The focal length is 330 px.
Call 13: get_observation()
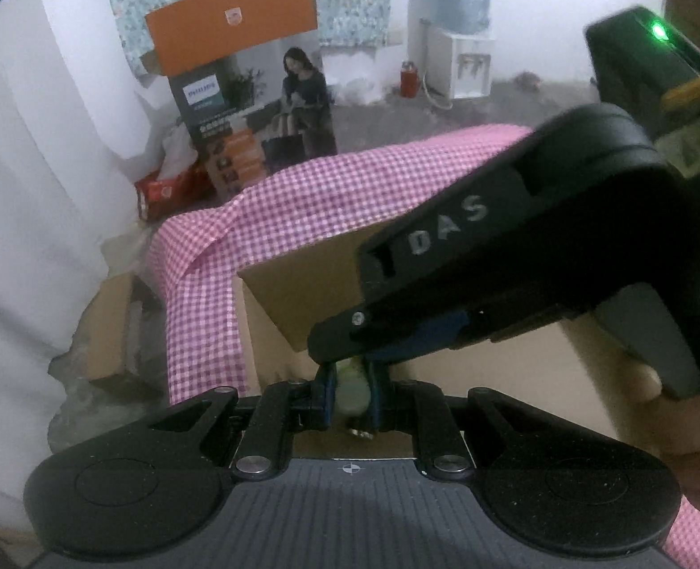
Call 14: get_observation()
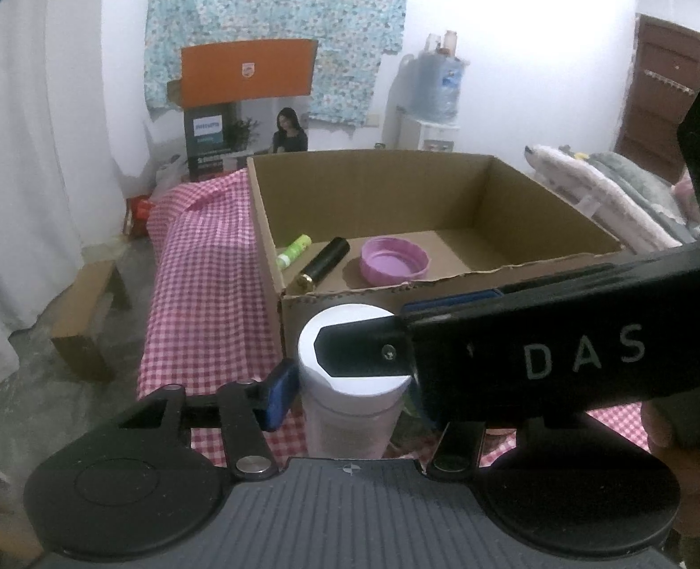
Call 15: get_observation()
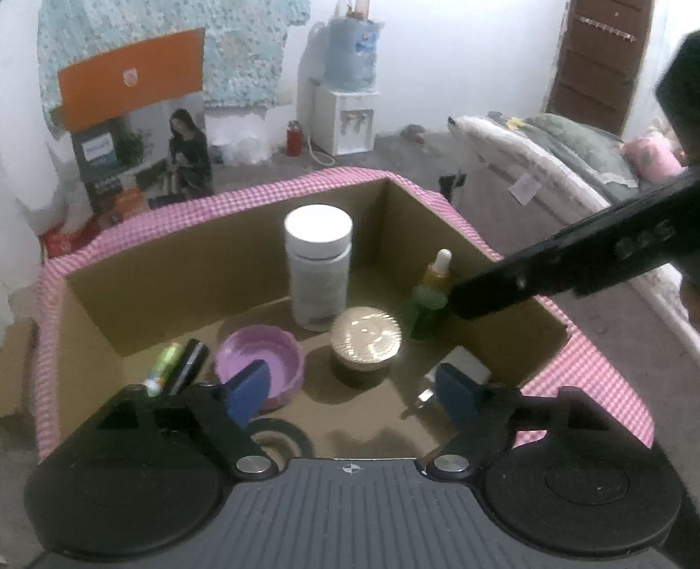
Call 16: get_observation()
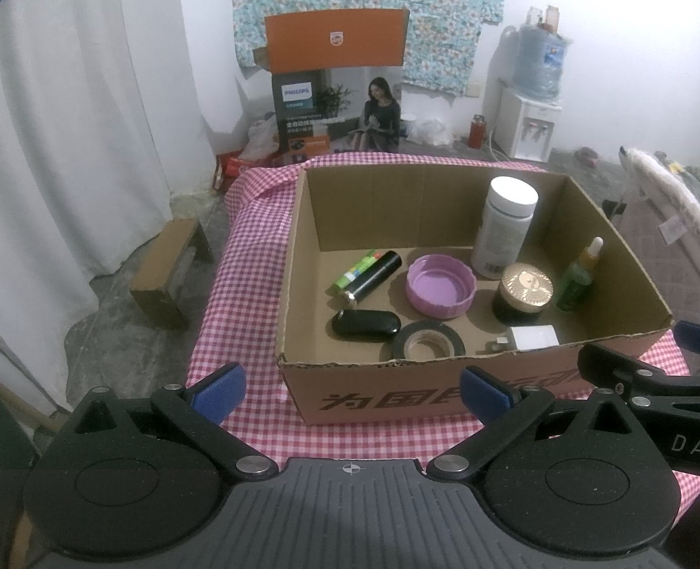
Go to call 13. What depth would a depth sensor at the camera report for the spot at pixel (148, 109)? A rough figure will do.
Roughly 47 inches.
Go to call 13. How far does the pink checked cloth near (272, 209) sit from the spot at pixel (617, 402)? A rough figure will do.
Roughly 15 inches.
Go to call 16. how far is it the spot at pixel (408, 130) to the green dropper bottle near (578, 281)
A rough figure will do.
Roughly 45 inches.
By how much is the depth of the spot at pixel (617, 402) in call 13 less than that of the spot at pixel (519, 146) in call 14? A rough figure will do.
70 inches.
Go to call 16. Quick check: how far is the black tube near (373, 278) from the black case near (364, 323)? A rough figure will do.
Roughly 2 inches.
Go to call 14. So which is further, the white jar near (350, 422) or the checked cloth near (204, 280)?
The checked cloth.
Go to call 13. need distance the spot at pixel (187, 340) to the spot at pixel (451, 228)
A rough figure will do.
Roughly 10 inches.
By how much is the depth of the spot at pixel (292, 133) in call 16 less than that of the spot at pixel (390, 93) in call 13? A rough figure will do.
28 inches.
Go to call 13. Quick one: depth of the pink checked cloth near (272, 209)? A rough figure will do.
Roughly 13 inches.
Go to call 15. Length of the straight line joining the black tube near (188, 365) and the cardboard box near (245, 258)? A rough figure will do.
Roughly 4 inches.
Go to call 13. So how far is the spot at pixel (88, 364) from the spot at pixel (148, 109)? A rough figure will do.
Roughly 48 inches.
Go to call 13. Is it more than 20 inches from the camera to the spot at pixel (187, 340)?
No.
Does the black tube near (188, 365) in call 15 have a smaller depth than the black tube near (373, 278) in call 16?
Yes.
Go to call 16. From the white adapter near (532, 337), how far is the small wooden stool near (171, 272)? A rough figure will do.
Roughly 32 inches.
